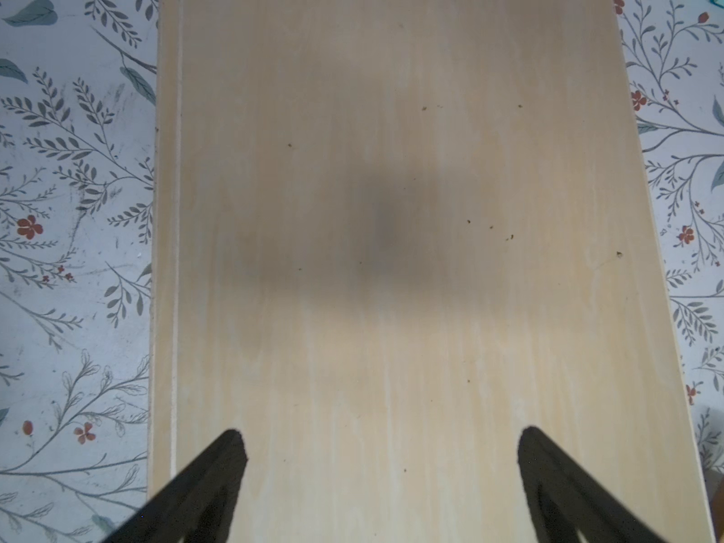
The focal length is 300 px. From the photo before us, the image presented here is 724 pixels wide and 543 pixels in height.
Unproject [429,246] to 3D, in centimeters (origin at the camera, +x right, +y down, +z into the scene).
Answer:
(4.0, -1.4, 17.5)

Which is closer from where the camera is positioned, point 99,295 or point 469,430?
point 469,430

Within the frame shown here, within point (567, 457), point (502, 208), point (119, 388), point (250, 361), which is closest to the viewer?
point (567, 457)

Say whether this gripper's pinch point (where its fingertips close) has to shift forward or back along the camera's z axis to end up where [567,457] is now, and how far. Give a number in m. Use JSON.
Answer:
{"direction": "back", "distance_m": 0.018}

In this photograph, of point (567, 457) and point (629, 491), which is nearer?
point (567, 457)

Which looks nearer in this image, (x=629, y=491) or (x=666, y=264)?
(x=629, y=491)

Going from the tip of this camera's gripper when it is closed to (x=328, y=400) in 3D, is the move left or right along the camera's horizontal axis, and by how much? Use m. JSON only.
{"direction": "left", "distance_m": 0.023}

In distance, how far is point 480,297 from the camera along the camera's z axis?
0.174 m

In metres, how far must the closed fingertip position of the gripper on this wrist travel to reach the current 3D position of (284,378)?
0.078

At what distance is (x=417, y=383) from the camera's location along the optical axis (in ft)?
0.542

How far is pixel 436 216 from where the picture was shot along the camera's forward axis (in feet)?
0.583

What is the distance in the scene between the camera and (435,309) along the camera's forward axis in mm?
171

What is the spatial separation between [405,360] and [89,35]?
29.0 centimetres

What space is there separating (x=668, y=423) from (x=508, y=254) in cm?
13.7

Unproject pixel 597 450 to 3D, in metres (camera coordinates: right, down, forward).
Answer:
(0.138, 0.098, 0.170)

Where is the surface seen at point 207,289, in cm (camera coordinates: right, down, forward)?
(-7.9, 0.9, 16.2)

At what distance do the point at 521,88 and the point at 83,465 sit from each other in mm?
358

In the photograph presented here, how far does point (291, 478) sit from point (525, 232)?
181 mm

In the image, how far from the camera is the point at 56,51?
8.49 inches

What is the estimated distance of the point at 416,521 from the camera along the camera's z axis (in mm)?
158

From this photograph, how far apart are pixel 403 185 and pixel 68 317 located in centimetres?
22.7

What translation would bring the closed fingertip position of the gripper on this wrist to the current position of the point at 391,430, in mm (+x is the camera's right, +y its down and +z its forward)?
(10, 29, 66)

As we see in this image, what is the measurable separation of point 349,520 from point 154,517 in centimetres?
11.9

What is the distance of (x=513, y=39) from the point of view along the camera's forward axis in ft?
0.655

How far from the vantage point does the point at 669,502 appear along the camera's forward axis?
170 mm

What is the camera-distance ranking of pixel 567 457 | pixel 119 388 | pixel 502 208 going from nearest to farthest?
pixel 567 457, pixel 502 208, pixel 119 388

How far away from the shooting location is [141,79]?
0.217 meters
